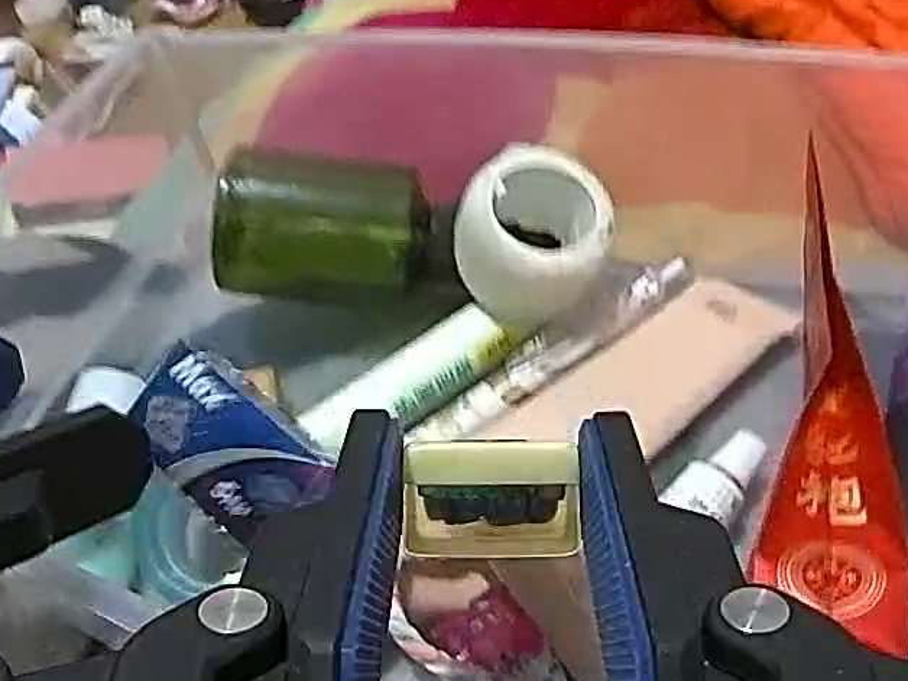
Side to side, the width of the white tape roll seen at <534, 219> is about 38 mm.
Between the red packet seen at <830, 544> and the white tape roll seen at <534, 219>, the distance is 120 mm.
